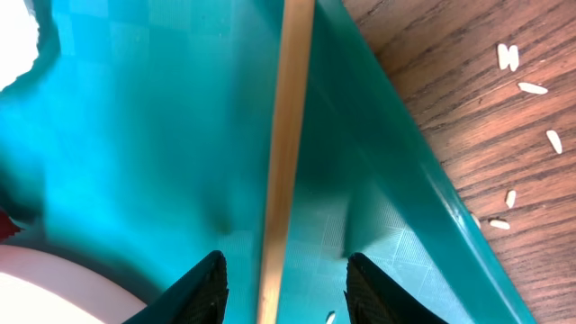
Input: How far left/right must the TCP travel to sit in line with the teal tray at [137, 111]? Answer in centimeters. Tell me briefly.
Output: Roughly 4.9 cm to the left for the teal tray.
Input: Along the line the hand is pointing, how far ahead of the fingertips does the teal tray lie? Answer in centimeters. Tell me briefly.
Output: The teal tray is 2.1 cm ahead.
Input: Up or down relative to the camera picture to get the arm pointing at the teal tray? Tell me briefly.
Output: The answer is up.
